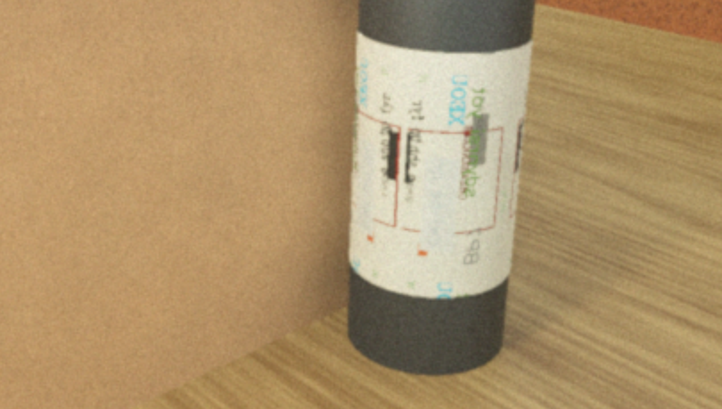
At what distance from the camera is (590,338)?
0.497 m

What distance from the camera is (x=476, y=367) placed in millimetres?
467

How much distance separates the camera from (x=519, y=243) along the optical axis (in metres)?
0.594

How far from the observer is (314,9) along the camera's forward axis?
437 mm

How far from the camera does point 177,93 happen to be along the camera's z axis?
39.5cm

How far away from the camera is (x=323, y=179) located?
47.5cm

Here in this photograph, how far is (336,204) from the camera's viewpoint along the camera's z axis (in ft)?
1.597

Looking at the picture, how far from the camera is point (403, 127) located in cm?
41.8
